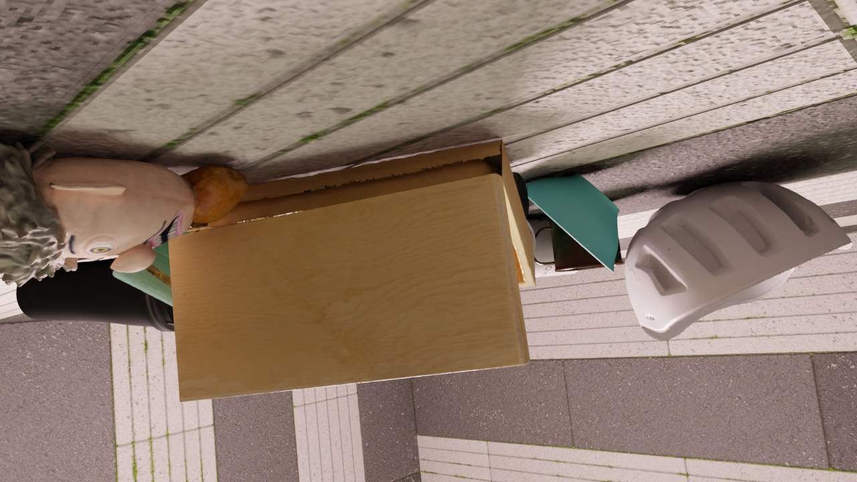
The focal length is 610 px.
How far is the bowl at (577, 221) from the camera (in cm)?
57.3
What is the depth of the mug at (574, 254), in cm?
78.0
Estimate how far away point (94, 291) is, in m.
0.731
